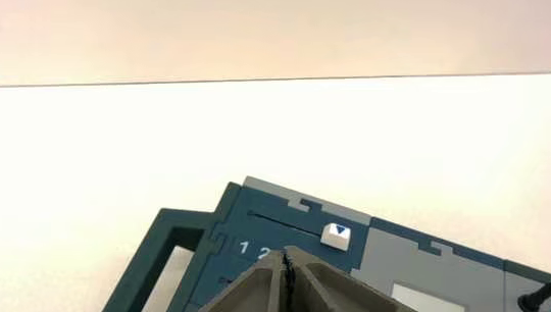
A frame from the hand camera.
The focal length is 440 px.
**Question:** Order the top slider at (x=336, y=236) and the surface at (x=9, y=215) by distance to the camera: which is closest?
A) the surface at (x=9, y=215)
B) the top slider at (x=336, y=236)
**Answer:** B

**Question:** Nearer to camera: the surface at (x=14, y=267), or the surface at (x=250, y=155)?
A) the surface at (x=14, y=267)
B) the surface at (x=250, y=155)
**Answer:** A

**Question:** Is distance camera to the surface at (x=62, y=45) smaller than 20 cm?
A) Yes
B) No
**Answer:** B

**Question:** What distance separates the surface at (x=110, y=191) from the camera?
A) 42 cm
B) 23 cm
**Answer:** A

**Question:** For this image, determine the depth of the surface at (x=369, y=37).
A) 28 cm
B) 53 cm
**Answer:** B

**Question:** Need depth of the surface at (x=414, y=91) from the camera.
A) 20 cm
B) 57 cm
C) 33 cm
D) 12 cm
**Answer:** B

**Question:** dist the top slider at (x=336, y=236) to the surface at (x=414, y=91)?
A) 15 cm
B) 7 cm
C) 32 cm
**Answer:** C

